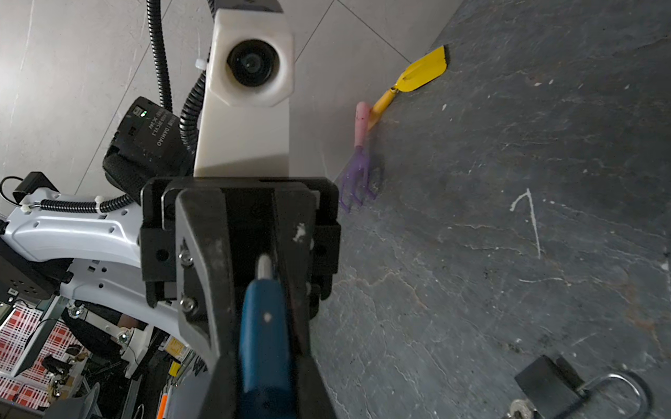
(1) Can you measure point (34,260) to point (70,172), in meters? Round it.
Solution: 0.39 meters
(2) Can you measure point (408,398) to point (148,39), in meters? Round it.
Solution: 0.65 meters
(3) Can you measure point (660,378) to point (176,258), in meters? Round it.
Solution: 0.29 meters
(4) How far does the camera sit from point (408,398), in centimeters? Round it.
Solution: 39 centimeters
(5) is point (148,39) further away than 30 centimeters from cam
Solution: yep
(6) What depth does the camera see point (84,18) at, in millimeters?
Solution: 531 millimeters
